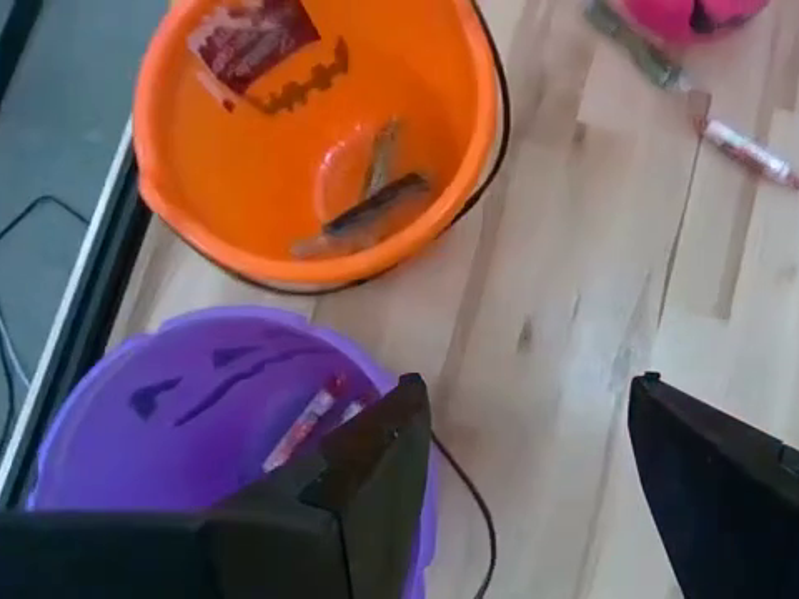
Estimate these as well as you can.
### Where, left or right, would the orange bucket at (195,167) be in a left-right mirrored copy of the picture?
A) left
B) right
B

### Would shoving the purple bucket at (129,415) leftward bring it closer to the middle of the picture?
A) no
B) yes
A

